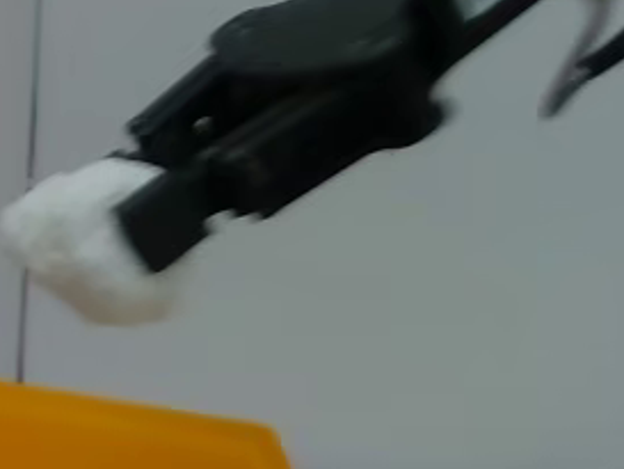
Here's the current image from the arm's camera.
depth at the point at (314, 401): 80 cm
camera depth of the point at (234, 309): 80 cm
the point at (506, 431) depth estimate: 78 cm
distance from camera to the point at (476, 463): 78 cm
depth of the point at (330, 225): 79 cm
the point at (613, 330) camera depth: 76 cm
